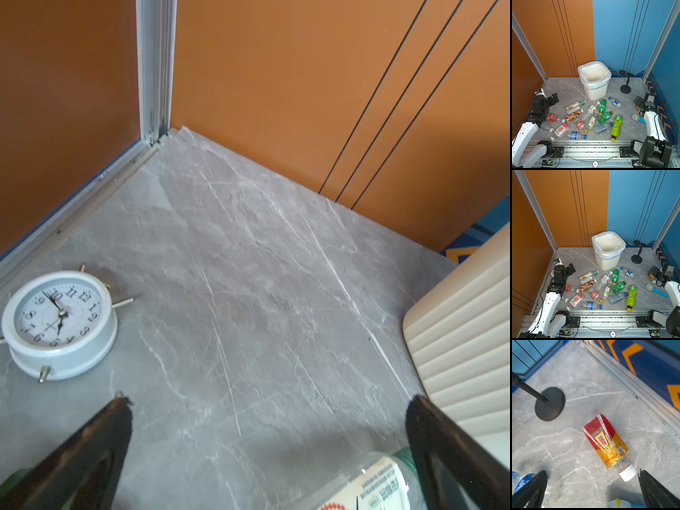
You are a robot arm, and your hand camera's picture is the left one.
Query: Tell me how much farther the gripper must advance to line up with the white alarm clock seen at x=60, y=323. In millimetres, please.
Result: 143 mm
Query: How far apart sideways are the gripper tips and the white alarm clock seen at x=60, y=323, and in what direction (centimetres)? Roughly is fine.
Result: 19 cm to the left
